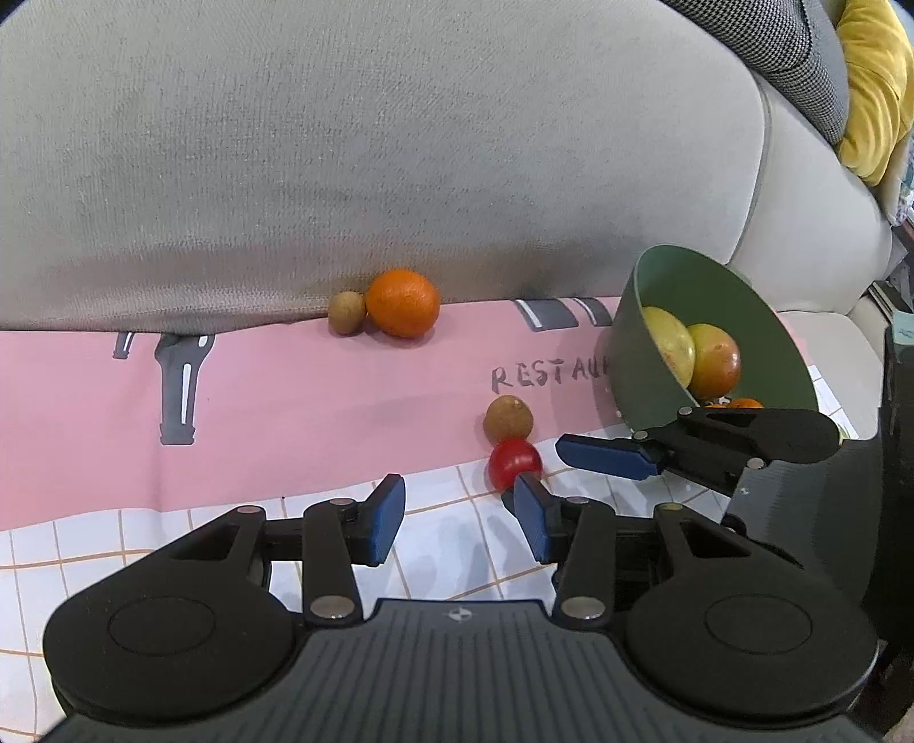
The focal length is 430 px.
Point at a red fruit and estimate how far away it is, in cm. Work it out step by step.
Pixel: (512, 458)
Edge pixels: (488, 472), (538, 452)
Size in pixels = √((538 − 488)² + (472 − 452)²) = 54 px
Physical size ≈ 2.6 cm
Distance from the camera = focal length × physical size / size in pixels = 430 × 2.6 / 54 = 20.7 cm
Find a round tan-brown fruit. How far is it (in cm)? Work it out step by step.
Pixel: (509, 419)
Edge pixels: (483, 423), (531, 413)
Size in pixels = √((531 − 483)² + (423 − 413)²) = 49 px
Physical size ≈ 2.5 cm
Distance from the camera = focal length × physical size / size in pixels = 430 × 2.5 / 49 = 21.9 cm
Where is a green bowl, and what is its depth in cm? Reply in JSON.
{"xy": [684, 282], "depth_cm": 30.9}
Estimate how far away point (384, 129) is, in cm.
19.7
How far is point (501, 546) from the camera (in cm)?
18.6
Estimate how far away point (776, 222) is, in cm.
39.4
